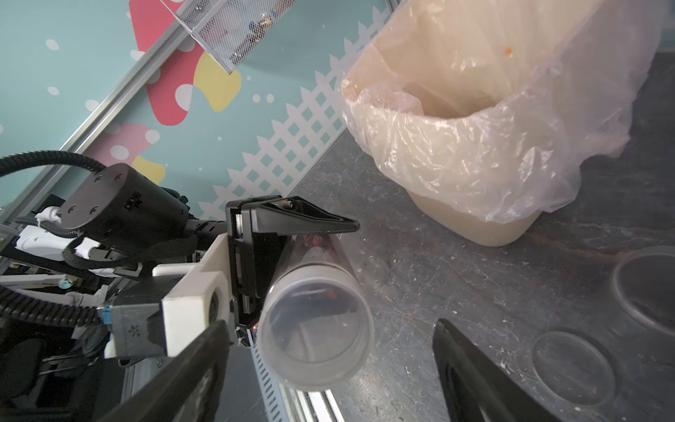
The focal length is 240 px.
The lid at 316,328 sits 1.8cm from the gripper's fingertips.
